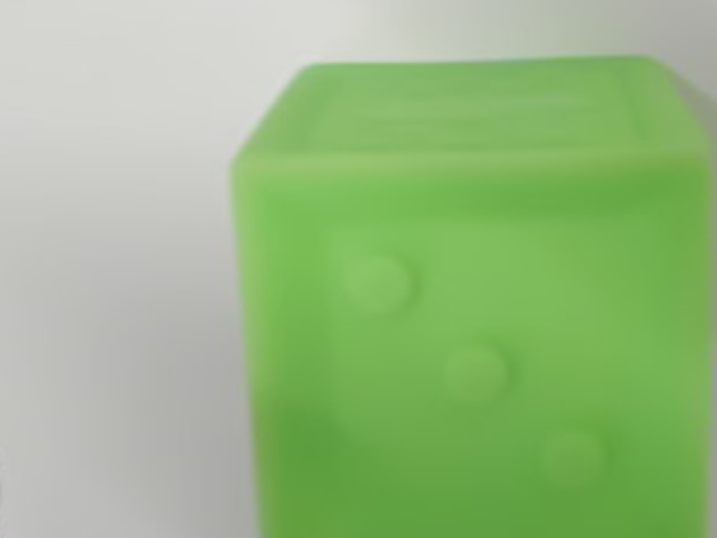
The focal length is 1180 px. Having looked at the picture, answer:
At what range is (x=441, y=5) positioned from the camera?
169 millimetres

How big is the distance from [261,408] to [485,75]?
2.25 inches

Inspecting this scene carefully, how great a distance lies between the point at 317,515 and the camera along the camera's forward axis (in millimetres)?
140

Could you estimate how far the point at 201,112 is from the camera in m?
0.178

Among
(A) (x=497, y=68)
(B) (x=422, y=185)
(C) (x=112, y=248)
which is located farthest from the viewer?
(C) (x=112, y=248)

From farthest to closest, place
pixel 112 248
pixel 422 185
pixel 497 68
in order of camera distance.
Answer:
pixel 112 248, pixel 497 68, pixel 422 185

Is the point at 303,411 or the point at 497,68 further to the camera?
the point at 497,68

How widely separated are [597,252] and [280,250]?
1.34 inches

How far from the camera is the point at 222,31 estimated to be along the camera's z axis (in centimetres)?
17.4

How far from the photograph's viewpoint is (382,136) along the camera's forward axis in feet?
0.444

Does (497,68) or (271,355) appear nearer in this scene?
(271,355)

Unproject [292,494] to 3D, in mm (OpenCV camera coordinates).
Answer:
(-7, 26, 140)

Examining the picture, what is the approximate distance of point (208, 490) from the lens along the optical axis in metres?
0.201

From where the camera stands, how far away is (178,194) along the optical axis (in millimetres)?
183

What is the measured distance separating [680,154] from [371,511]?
54mm

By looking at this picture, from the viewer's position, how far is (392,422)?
13.5cm

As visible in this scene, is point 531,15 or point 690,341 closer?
point 690,341

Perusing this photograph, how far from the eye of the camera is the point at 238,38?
0.174m

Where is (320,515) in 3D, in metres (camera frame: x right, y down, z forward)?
(-0.004, 0.028, 0.140)

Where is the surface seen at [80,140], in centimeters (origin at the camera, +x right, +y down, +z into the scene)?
(-4.1, -1.9, 18.2)

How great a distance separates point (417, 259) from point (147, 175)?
0.068 metres

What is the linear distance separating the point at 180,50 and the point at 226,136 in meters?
0.014

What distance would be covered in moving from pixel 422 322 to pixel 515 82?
0.044 metres
